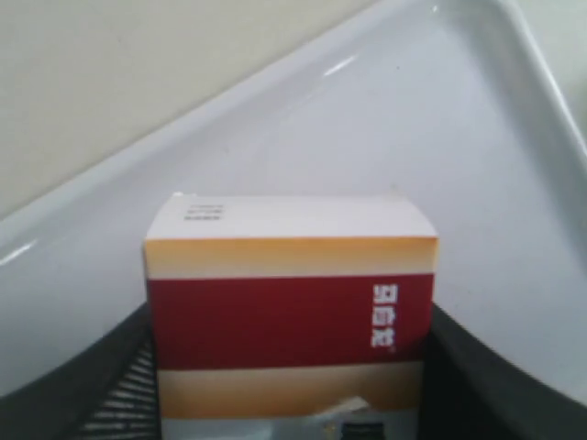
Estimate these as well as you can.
depth to point (208, 314) = 8.9 centimeters.
depth to point (349, 191) = 18.1 centimeters.
depth to point (314, 107) = 17.9 centimeters.
